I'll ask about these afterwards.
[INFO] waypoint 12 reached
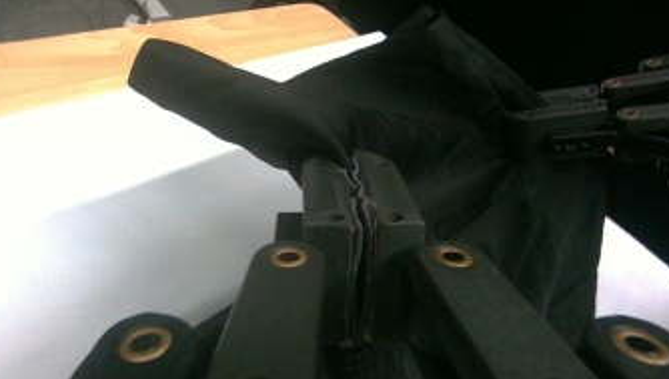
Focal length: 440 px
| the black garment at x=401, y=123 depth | 188 mm |
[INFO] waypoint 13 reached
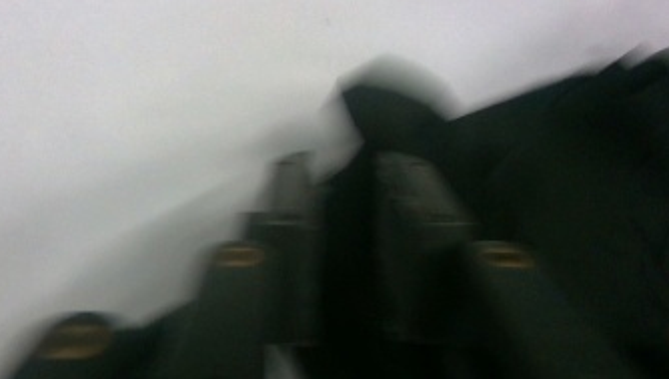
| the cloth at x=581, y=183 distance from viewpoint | 192 mm |
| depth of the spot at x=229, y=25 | 184 mm |
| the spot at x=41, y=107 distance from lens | 145 mm |
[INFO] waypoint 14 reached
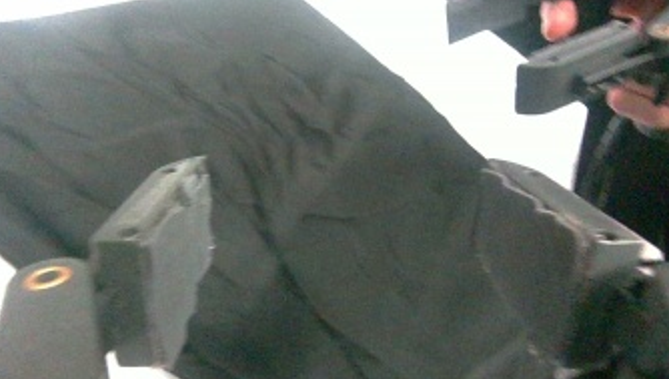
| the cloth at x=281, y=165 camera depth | 207 mm |
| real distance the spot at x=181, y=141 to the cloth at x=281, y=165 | 47 mm |
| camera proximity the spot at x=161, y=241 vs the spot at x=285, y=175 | The spot at x=161, y=241 |
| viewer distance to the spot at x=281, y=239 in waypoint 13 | 77 mm |
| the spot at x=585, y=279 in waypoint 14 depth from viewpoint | 68 mm |
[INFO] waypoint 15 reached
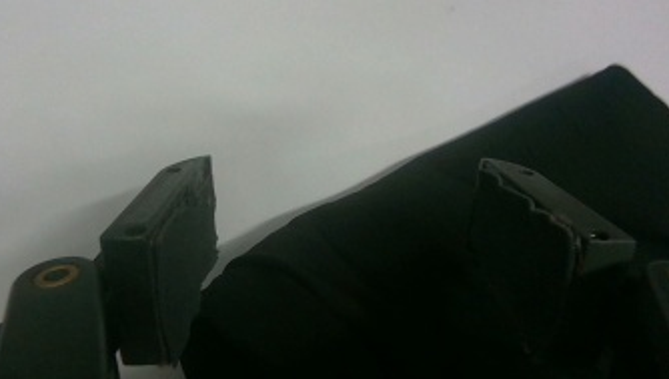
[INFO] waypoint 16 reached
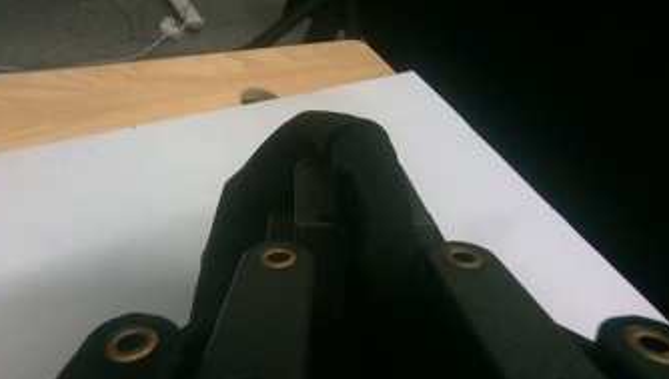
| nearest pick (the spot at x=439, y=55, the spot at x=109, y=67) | The spot at x=109, y=67 |
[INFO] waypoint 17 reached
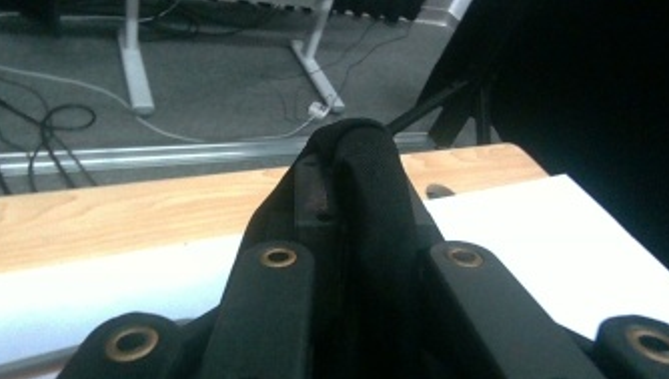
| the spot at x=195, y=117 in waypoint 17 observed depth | 1446 mm |
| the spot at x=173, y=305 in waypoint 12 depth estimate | 215 mm |
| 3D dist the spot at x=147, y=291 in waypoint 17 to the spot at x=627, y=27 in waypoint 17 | 1360 mm |
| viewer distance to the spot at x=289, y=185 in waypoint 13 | 95 mm |
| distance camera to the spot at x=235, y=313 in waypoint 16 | 60 mm |
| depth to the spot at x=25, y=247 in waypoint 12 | 205 mm |
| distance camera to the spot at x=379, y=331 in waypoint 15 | 112 mm |
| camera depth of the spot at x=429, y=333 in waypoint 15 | 118 mm |
